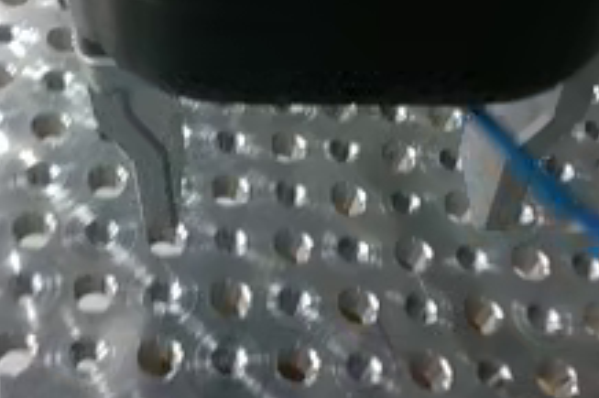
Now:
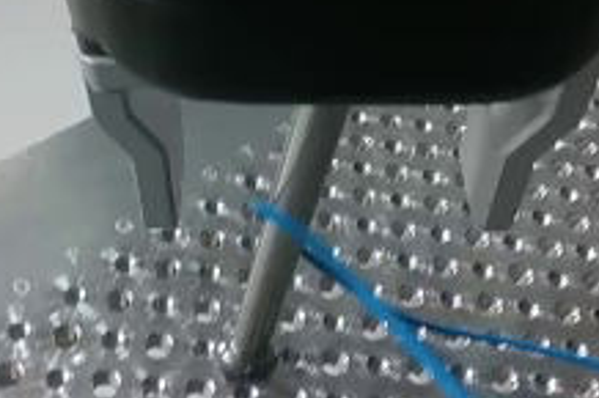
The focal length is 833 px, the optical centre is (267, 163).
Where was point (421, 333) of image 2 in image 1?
out of view
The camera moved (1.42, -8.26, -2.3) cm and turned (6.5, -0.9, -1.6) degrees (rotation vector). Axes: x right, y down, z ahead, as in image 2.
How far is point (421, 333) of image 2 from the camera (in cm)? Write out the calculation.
In image 1: out of view, so can't triangulate
Depth ≈ 28.1 cm
